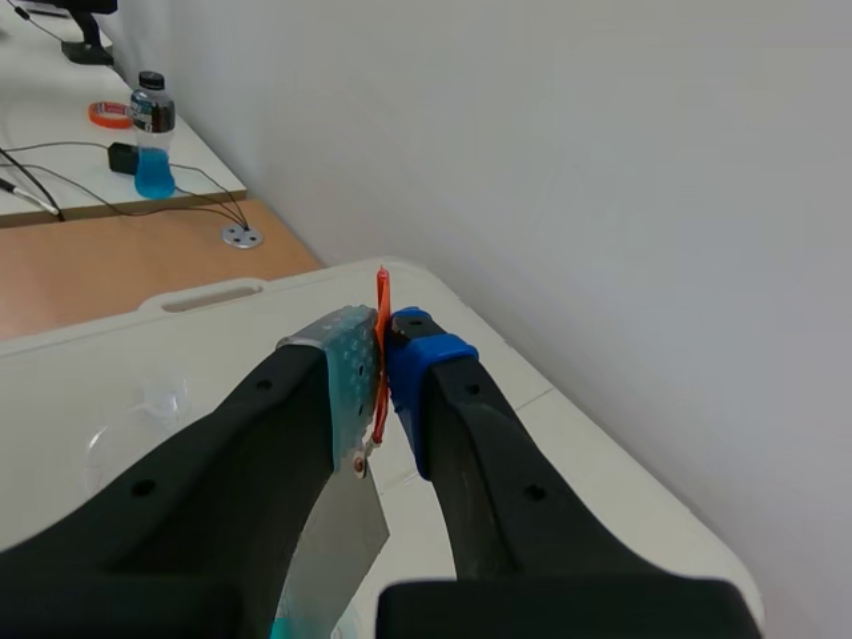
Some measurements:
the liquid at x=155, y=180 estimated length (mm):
94
